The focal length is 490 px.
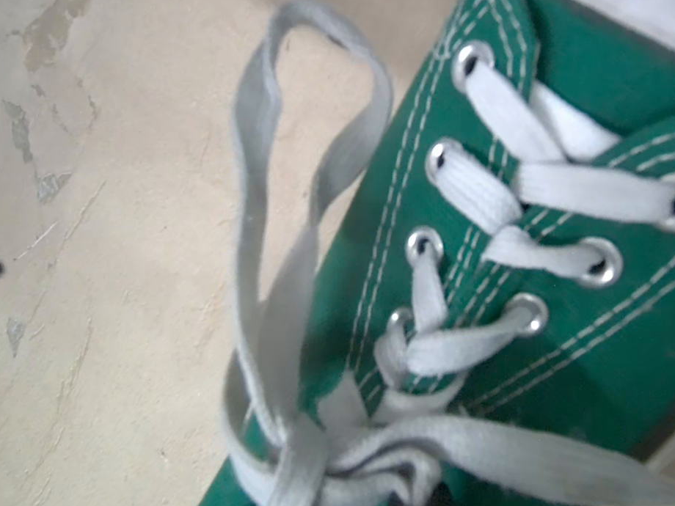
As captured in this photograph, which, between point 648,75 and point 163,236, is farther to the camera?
point 163,236

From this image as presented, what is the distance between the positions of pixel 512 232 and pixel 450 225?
0.046 ft

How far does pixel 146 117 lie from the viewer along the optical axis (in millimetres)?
217

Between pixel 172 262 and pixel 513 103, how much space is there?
6.10 inches

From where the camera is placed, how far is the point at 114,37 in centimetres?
23.1

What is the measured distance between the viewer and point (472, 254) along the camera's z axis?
92mm

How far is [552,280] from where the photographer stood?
0.290 ft

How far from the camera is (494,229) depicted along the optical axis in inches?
3.47

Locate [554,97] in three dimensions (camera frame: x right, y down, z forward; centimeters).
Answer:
(4.0, -2.6, 8.4)

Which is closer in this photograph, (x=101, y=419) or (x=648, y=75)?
(x=648, y=75)

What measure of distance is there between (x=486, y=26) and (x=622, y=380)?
68 millimetres

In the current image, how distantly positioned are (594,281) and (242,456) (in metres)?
0.071

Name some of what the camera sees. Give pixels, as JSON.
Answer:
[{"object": "laces", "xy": [575, 185]}]

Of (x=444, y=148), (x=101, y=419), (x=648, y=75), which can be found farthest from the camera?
(x=101, y=419)

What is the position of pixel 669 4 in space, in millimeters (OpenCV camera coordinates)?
(54, -38, 71)

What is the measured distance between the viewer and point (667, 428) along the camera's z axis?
0.276 feet

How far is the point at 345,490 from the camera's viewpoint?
89 millimetres

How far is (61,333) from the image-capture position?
0.248 meters
